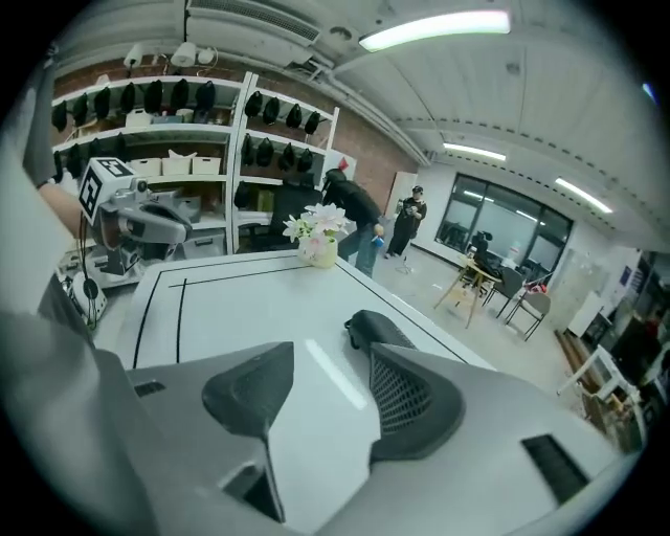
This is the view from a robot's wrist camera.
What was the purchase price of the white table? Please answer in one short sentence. The price of the table cannot be determined from the photo.
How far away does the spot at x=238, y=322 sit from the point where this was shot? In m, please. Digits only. 0.24
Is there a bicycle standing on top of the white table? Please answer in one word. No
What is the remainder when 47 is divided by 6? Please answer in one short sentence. The remainder is 5.
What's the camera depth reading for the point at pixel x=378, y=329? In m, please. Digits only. 0.22
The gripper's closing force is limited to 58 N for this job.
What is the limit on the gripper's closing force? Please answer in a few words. 58 N
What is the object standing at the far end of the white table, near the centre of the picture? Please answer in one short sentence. It is a vase of pale flowers.
